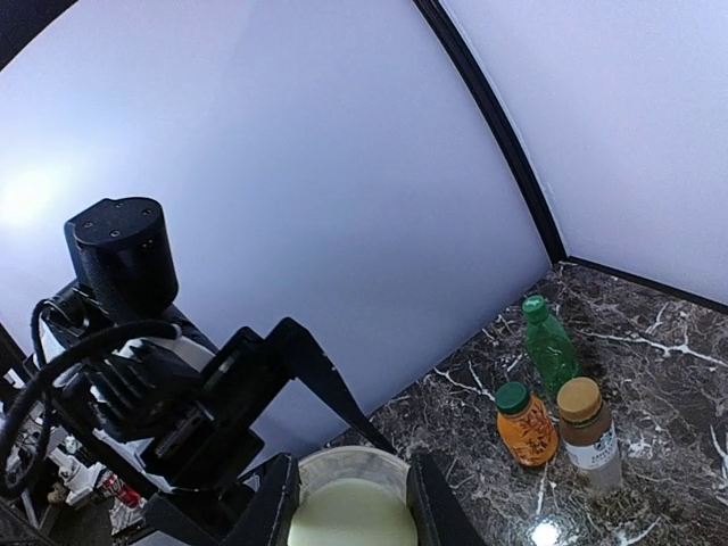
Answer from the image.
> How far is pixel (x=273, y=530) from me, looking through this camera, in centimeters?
6.0 centimeters
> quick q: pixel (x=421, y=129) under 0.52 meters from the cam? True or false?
False
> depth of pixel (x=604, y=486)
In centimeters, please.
31.4 centimeters
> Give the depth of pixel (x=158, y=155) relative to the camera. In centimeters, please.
55.3 centimeters
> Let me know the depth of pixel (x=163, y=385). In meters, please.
0.120 meters
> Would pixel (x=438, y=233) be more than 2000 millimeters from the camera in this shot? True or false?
False
